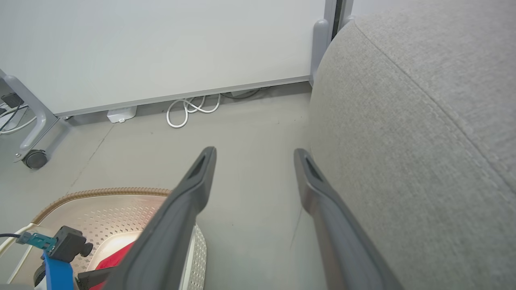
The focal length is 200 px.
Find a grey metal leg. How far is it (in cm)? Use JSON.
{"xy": [40, 120], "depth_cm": 65.0}
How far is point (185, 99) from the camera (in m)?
0.736
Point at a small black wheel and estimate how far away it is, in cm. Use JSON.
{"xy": [35, 159], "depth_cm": 59.8}
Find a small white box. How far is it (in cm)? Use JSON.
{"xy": [120, 115], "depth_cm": 71.5}
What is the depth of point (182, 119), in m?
0.688
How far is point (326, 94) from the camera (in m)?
0.269
